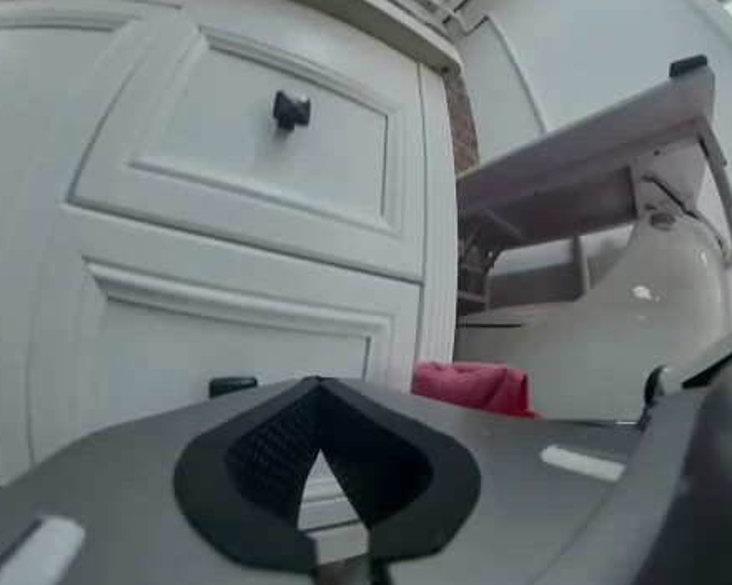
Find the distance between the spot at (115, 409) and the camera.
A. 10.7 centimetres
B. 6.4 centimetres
A

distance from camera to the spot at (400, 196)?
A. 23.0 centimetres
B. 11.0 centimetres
A

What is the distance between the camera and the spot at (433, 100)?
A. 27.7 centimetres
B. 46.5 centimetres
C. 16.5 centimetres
A

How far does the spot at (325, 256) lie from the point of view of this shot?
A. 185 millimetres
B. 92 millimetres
A

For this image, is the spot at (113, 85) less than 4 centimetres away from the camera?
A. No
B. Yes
A

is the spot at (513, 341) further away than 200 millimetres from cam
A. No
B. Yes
B

